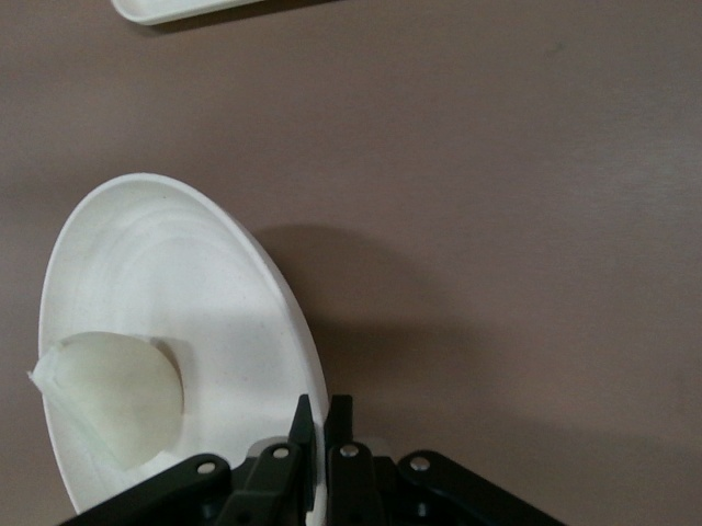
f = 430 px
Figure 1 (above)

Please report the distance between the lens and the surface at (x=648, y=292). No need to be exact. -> 17 cm
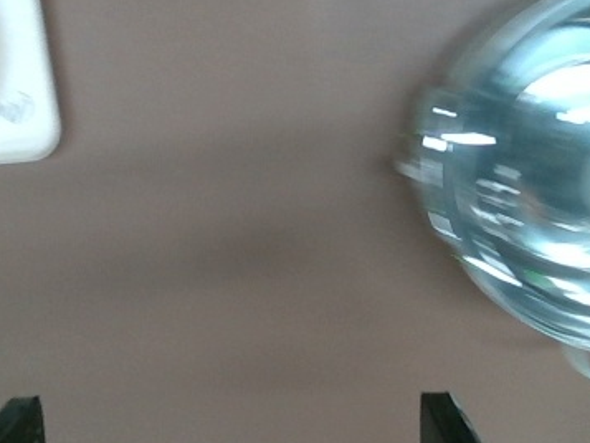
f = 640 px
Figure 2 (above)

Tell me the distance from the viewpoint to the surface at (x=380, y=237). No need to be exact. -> 56 cm
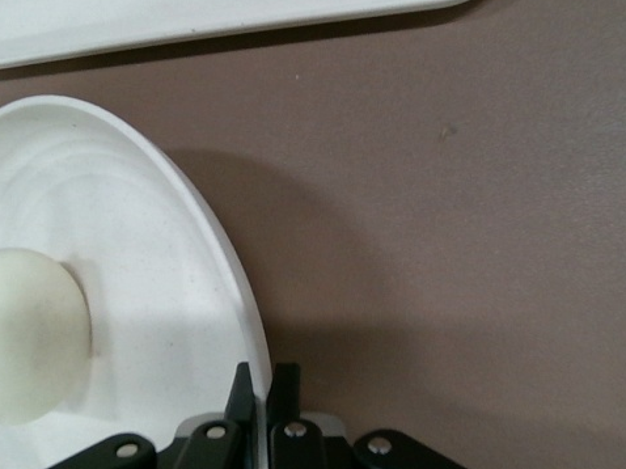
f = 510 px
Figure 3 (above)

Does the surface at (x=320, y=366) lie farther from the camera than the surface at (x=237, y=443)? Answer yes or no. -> yes
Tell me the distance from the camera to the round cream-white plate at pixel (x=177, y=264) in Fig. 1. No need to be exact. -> 20 cm
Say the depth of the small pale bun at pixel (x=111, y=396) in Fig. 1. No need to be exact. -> 19 cm
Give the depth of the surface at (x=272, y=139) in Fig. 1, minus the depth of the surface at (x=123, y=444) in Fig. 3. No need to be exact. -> 13 cm
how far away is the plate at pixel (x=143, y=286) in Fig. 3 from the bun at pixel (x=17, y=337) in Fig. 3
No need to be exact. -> 5 cm
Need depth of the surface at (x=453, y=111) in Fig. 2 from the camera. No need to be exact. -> 43 cm
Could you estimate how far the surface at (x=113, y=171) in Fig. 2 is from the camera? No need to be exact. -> 59 cm
